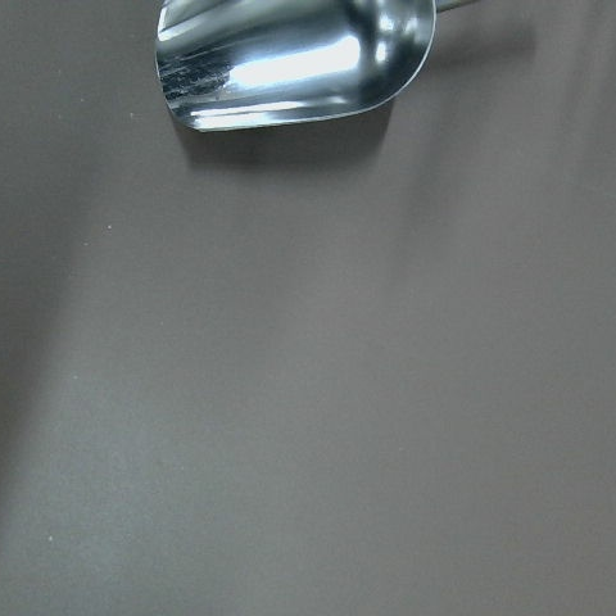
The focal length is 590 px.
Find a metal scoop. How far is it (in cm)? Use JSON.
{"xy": [240, 63], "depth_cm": 30.8}
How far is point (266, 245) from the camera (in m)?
0.345
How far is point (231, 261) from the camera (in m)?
0.342
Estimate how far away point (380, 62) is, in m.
0.310
